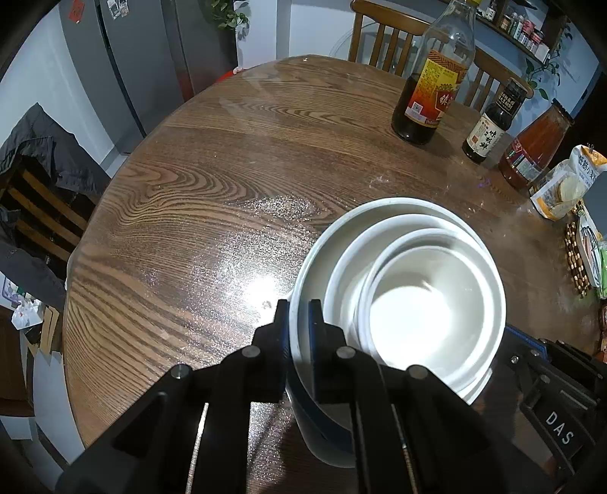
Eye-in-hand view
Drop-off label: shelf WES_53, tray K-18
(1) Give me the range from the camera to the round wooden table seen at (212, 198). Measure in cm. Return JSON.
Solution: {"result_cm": 21.3}
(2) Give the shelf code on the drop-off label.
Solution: WES_53
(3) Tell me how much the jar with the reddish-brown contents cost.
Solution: Can't tell from the photo.
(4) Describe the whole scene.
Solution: A round wooden table holds a nested stack of white bowls, with black gripper jaws in front of them. Bottles of dark liquid, a jar and a packet stand toward the right side of the table. Wooden chairs and a grey fridge are visible around it.
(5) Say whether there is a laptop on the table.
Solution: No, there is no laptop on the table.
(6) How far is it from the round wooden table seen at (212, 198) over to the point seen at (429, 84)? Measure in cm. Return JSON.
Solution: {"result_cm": 26.7}
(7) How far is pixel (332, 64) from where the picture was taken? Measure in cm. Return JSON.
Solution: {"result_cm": 36.7}
